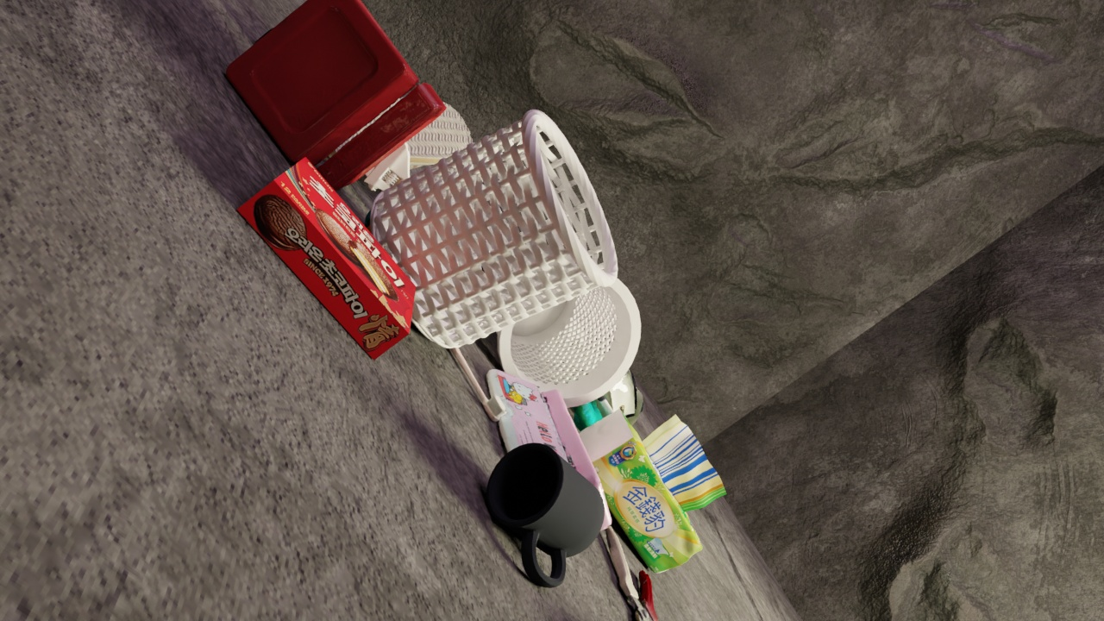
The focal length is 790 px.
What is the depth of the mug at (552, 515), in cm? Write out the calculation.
Opposite edges: (497, 463), (589, 547)
Actual size ~ 10.2 cm
Size in the image = sqrt((589 - 497)**2 + (547 - 463)**2) = 125 px
Depth = focal length * actual size / size in the image = 790 * 10.2 / 125 = 64.5 cm
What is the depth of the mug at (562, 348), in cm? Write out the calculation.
Opposite edges: (567, 324), (566, 382)
Actual size ~ 9.8 cm
Size in the image = sqrt((567 - 566)**2 + (382 - 324)**2) = 58 px
Depth = focal length * actual size / size in the image = 790 * 9.8 / 58 = 133.5 cm
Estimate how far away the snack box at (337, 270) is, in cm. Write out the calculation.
Opposite edges: (269, 182), (406, 336)
Actual size ~ 17.2 cm
Size in the image = sqrt((406 - 269)**2 + (336 - 182)**2) = 206 px
Depth = focal length * actual size / size in the image = 790 * 17.2 / 206 = 66.0 cm
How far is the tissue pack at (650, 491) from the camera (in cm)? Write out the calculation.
Opposite edges: (591, 402), (684, 563)
Actual size ~ 24.5 cm
Size in the image = sqrt((684 - 591)**2 + (563 - 402)**2) = 186 px
Depth = focal length * actual size / size in the image = 790 * 24.5 / 186 = 104.1 cm
